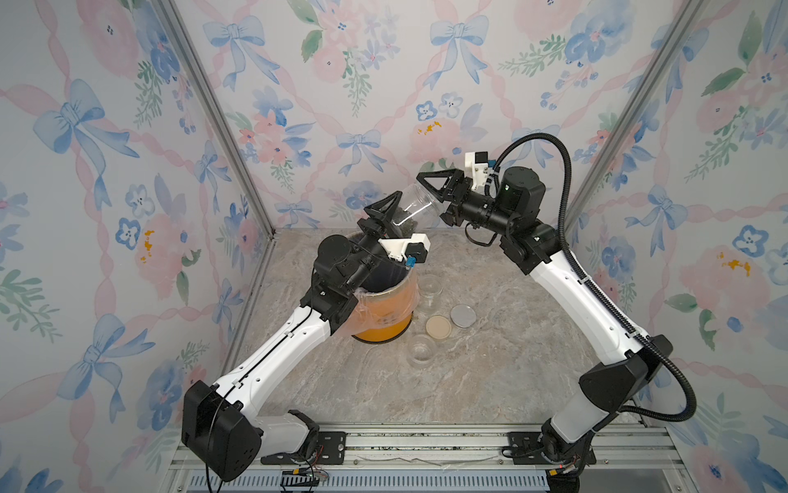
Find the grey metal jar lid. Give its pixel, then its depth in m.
(461, 316), 0.992 m
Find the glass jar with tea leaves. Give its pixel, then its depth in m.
(431, 290), 0.930 m
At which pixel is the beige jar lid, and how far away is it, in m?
(438, 326), 0.958 m
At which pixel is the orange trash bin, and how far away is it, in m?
(388, 333), 0.940 m
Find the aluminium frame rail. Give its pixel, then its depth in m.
(373, 457), 0.750 m
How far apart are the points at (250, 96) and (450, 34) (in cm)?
57.0
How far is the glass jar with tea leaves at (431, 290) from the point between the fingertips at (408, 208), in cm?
36.1
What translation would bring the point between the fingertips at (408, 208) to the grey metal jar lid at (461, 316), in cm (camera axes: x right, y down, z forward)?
18.2, 28.5, 35.6
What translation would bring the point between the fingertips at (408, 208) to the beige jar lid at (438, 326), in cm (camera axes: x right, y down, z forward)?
10.4, 31.2, 32.2
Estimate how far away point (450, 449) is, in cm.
77.2
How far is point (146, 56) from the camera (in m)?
0.67
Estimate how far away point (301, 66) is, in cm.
81.9
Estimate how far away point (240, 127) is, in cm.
93.7
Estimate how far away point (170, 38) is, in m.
0.73
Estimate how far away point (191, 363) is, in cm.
80.7
